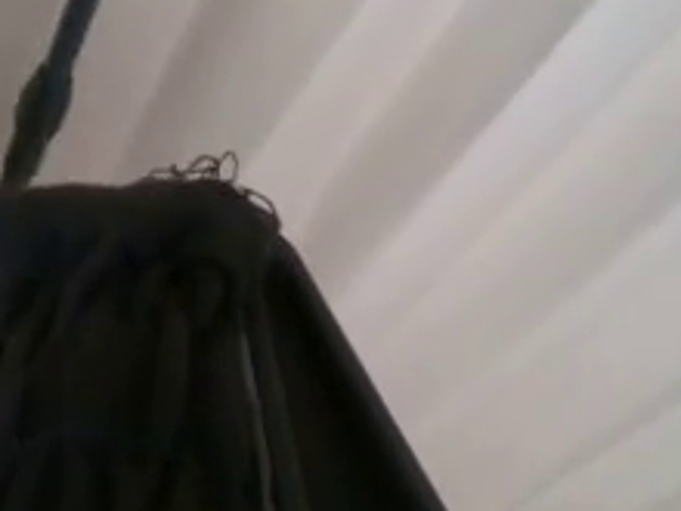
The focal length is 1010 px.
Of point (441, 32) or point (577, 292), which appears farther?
point (577, 292)

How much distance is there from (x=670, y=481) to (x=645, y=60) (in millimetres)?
623

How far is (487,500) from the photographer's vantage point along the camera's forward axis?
1436 millimetres

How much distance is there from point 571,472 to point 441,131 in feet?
1.848

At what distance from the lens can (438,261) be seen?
1114 millimetres

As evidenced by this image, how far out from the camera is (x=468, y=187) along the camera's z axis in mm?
1028

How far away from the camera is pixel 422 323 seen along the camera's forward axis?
1.190 m

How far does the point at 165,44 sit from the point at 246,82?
9.8cm

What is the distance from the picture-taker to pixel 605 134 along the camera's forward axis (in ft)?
3.164

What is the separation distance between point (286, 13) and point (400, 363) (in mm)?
491

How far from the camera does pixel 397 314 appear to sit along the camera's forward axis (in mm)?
1184

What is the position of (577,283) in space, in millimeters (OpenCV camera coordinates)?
(232, 29, 1104)

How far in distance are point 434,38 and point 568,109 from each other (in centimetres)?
13.2

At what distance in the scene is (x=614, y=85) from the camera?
92.6 centimetres

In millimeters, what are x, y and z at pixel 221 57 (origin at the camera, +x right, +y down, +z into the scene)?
(-117, -192, 984)

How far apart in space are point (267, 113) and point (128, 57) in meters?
0.156

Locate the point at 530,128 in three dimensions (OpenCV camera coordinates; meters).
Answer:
(0.163, -0.113, 0.969)

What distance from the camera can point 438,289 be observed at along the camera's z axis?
1147 millimetres

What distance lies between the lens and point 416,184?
1.042 meters
